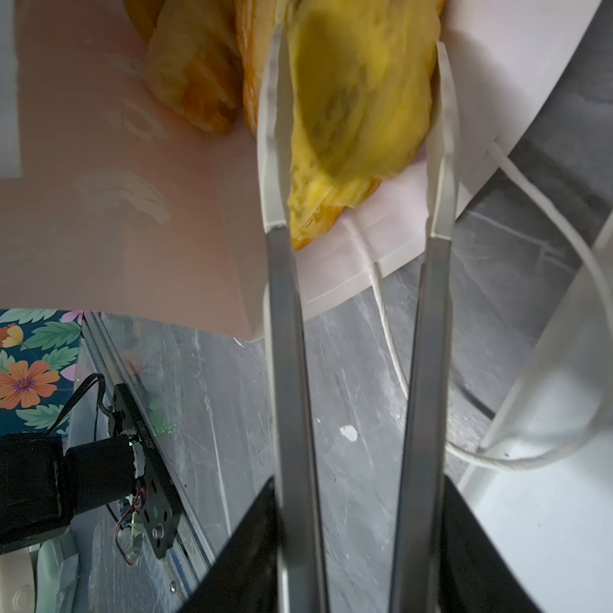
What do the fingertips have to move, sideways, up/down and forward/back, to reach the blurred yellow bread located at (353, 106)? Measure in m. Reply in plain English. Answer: Go 0.001m to the right, 0.089m up and 0.087m forward.
